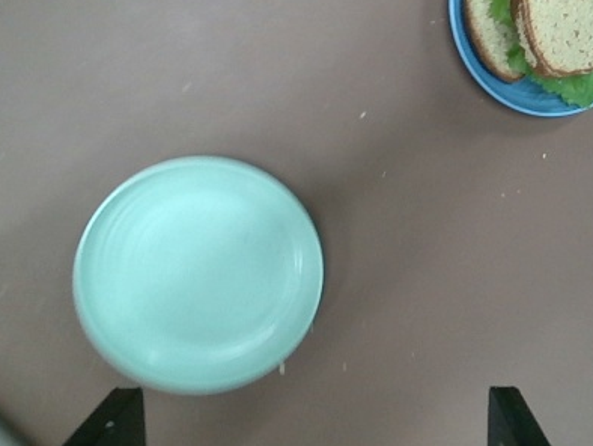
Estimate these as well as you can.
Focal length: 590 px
The width across the pale mint-green plate works out to 19.9cm.
